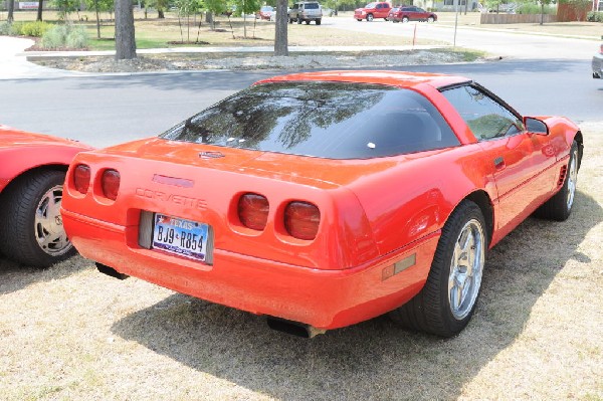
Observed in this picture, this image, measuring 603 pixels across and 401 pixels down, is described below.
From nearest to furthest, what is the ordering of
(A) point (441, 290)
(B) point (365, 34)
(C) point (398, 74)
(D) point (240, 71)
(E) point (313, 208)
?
1. (E) point (313, 208)
2. (A) point (441, 290)
3. (C) point (398, 74)
4. (D) point (240, 71)
5. (B) point (365, 34)

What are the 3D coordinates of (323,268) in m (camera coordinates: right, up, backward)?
(0.09, -0.28, -2.80)

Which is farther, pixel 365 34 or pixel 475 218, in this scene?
pixel 365 34

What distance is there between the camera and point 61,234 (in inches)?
185

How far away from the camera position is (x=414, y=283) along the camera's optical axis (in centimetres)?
325

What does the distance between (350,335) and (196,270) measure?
3.32ft

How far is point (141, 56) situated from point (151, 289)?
19580 millimetres

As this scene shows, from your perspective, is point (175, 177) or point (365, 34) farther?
point (365, 34)

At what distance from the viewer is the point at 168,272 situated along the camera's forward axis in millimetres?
3277

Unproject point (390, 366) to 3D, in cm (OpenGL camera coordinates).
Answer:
(44, -83, -335)

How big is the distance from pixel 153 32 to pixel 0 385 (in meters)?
38.8

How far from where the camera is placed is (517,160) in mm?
4375

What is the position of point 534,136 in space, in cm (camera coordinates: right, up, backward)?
(166, 46, -480)

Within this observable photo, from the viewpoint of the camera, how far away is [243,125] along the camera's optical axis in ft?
12.5

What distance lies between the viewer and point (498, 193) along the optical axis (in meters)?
4.04

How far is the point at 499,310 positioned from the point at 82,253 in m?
2.44

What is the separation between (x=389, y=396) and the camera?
10.1 feet

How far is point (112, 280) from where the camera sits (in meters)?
4.45

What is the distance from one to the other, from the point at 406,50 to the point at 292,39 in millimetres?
9923

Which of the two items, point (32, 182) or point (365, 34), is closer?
point (32, 182)

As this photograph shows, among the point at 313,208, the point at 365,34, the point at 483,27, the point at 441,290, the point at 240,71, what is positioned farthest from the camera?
the point at 483,27

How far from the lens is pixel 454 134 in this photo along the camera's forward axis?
391cm

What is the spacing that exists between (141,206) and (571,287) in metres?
2.81
